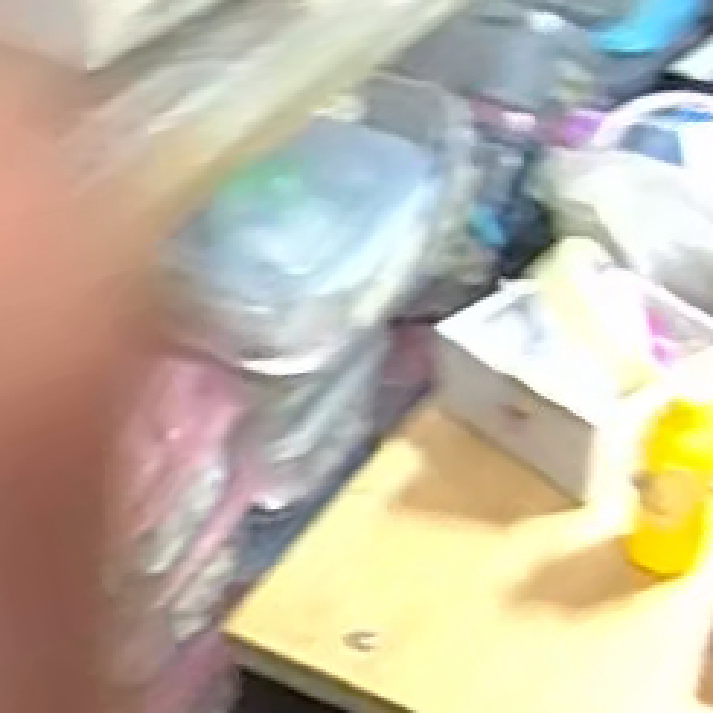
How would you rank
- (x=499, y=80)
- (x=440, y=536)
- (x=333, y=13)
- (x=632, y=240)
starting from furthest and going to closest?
(x=499, y=80)
(x=632, y=240)
(x=440, y=536)
(x=333, y=13)

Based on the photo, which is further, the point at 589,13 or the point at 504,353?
the point at 589,13

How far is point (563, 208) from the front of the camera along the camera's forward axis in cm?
78.5

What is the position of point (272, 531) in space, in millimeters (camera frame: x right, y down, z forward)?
(-43, 90, 839)

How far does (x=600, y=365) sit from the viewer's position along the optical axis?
28.10 inches

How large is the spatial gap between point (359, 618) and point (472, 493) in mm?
81

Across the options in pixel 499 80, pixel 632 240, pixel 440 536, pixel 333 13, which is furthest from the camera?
pixel 499 80

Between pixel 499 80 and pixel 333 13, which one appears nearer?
pixel 333 13

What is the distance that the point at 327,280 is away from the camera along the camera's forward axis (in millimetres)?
730

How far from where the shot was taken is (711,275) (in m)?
0.76

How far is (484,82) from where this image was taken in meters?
0.98

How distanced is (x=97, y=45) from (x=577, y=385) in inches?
10.79

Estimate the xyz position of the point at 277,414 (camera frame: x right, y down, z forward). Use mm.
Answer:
(-38, 28, 793)

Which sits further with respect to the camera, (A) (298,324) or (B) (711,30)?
(B) (711,30)

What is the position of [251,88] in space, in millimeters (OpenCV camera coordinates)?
(-36, -92, 579)

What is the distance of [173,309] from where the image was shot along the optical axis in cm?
70.8

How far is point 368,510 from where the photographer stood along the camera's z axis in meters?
0.72

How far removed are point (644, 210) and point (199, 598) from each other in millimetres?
284

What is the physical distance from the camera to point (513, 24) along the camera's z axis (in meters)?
0.97

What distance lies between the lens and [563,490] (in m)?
0.71

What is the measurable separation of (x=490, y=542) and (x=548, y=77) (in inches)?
13.93

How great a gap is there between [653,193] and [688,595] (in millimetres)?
218
